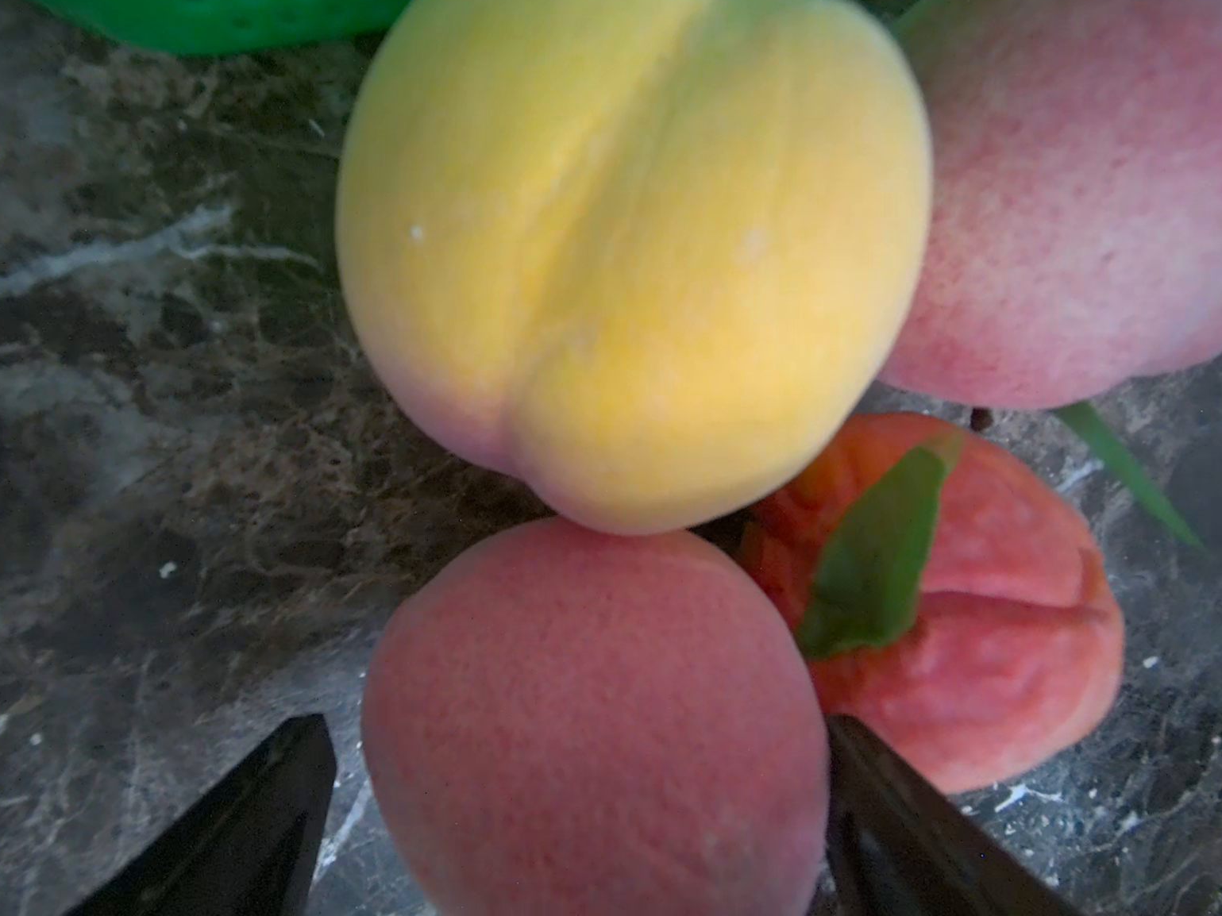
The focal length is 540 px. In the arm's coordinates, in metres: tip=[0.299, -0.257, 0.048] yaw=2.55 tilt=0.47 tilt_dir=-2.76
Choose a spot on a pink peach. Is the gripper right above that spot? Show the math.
Pink peach: at (593, 706)
Spot straight below the gripper: (570, 740)
Offset right in the picture: about -0.004 m
Offset up in the picture: about 0.020 m
Picture right, in the arm's axes = (cos(yaw), sin(yaw)) = (cos(2.55), sin(2.55)) = (-0.830, 0.558)
Picture up, in the arm's axes = (-sin(yaw), cos(yaw)) = (-0.558, -0.830)
Move = offset right * picture right + offset up * picture up = -0.004 * (-0.830, 0.558) + 0.020 * (-0.558, -0.830) = (-0.008, -0.019) m
Target = tip + move = (0.299, -0.257) + (-0.008, -0.019) = (0.291, -0.276) m
Distance to move = sqrt((-0.008)^2 + (-0.019)^2) = 0.021 m
Lined up (within 0.02 m)? 0.021 >= 0.02, so no
